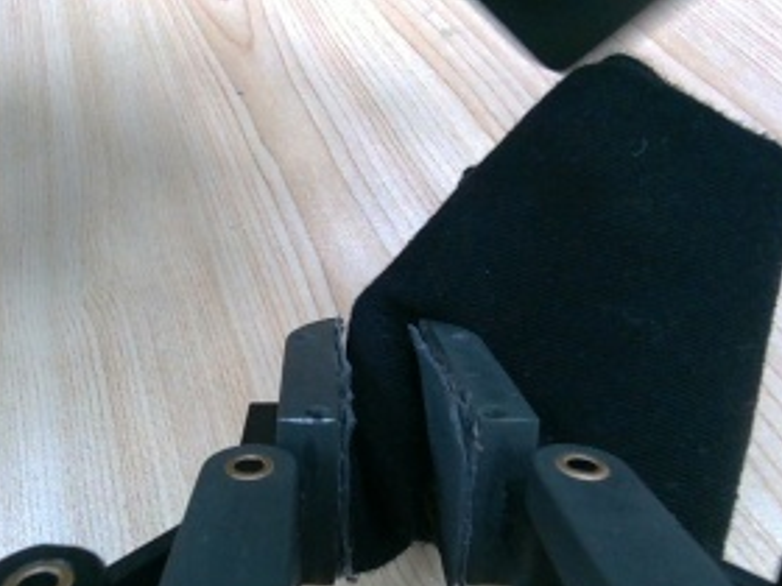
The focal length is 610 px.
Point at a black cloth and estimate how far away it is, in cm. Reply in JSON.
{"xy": [601, 277], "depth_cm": 9.2}
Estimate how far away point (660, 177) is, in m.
0.092
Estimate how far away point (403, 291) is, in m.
0.098
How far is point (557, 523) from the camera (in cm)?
6.1
